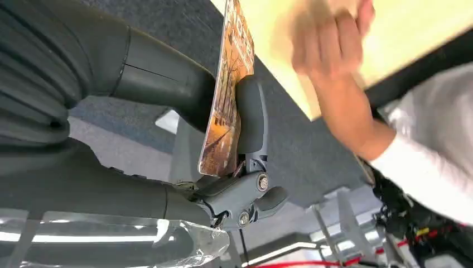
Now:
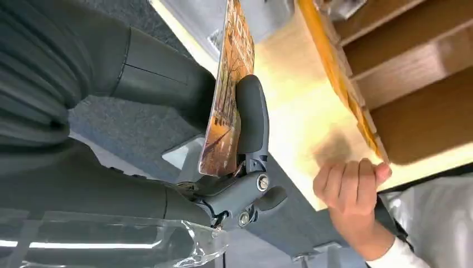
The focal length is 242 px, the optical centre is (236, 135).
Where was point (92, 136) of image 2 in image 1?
[78, 113]
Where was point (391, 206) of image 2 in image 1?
[391, 120]
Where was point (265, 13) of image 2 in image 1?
out of view
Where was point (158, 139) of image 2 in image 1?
[146, 105]
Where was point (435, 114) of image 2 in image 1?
out of view
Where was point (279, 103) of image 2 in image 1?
out of view
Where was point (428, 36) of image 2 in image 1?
out of view
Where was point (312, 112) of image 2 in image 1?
out of view
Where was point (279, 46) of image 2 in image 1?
out of view
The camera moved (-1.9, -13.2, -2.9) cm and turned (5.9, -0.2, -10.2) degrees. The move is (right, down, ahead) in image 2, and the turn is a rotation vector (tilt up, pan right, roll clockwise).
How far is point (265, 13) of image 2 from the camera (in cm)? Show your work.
Match in image 1: out of view, so can't triangulate
Estimated depth ≈ 20.4 cm
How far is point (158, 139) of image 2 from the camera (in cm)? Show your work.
Match in image 1: (146, 105)
Lens distortion: small
With the camera's turn undone = (146, 105) rotated by (-5.9, 0.2, 10.2) degrees = (152, 115)
Disparity in y = 115 - 139 = -24 px
Pixels from centre = 115 - 135 = -20 px
Depth = (focal length × move down - pixels from centre × move ahead) / disparity = (242 × (-13.2) - (-20) × (-2.9)) / (-24) = (-3194.4 - 58) / (-24) = -3252.4 / (-24) = 135.5 cm
